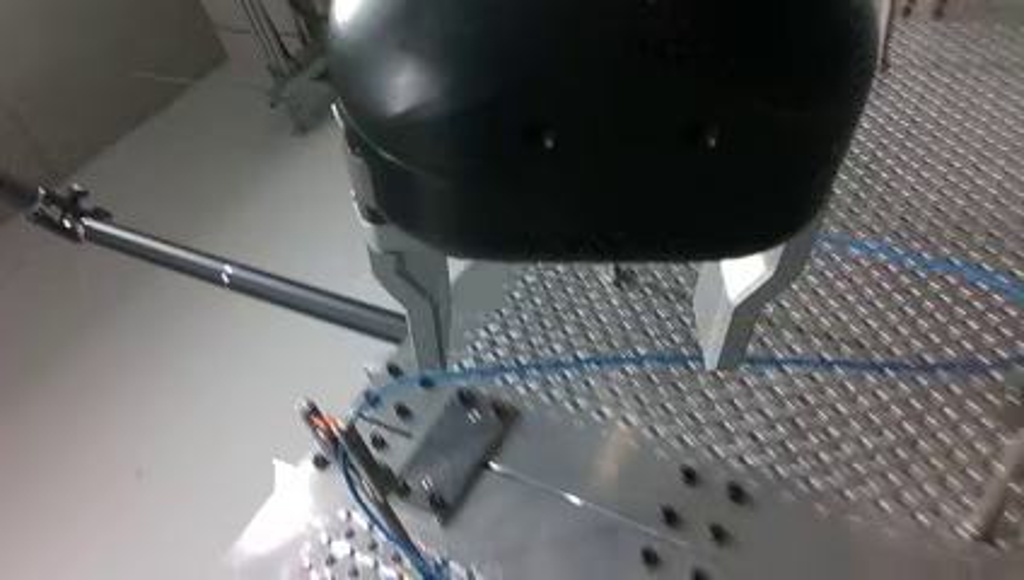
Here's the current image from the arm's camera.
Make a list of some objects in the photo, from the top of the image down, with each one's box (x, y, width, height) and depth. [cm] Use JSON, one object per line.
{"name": "gray metal plate", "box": [456, 24, 568, 522], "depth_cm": 62.1}
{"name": "black metal pole", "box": [80, 218, 328, 125], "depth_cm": 67.9}
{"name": "black bolt", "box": [727, 481, 24, 24], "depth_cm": 45.2}

